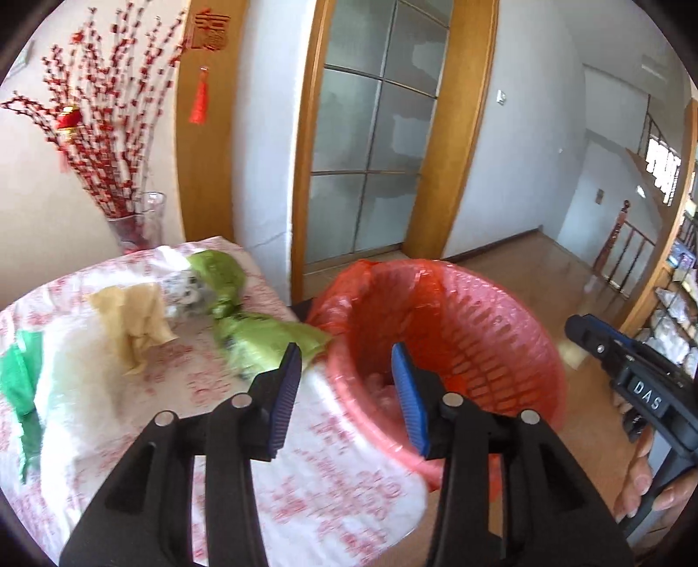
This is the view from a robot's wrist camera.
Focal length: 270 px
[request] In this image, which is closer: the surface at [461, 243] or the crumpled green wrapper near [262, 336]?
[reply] The nearer one is the crumpled green wrapper near [262, 336].
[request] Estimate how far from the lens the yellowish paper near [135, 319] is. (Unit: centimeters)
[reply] The depth is 17.2 cm.
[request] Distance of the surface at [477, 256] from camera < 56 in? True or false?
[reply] False.
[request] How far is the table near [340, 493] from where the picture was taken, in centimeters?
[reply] The camera is 13.6 cm from the table near [340, 493].
